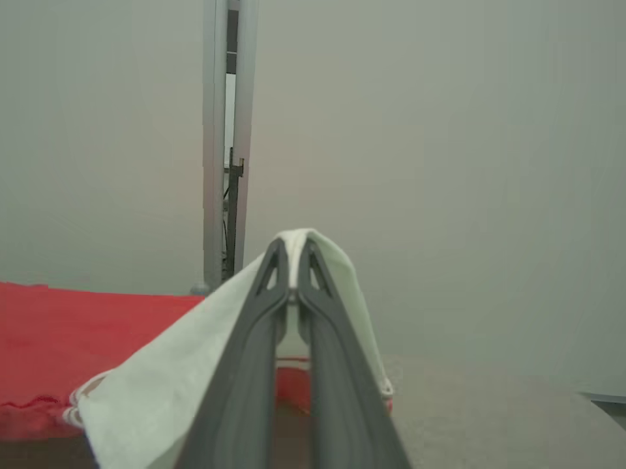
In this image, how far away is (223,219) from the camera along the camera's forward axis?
60.3 centimetres

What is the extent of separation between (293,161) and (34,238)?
54.3 cm

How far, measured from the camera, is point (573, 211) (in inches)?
22.46

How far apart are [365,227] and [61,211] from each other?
0.58 meters

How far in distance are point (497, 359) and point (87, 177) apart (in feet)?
2.92

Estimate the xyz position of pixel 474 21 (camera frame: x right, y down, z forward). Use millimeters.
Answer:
(241, -319, 498)

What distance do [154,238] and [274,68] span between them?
1.224 feet

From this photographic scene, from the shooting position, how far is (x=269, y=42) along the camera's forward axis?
1.692 feet

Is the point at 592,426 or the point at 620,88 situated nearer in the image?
the point at 592,426

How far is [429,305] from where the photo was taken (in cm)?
63.5

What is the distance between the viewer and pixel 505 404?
279 millimetres

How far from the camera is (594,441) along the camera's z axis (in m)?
0.25

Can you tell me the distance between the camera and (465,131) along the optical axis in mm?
542

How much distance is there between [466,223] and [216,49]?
20.26 inches

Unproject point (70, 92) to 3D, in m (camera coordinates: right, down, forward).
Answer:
(-0.415, -0.243, 0.532)

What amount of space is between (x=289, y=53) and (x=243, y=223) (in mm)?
293

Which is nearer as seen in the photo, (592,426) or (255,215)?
(592,426)

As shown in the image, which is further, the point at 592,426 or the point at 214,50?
the point at 214,50

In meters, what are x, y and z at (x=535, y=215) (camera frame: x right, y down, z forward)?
(0.392, -0.034, 0.576)

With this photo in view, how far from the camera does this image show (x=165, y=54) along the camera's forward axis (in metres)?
0.52

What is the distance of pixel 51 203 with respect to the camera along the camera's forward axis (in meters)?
0.59
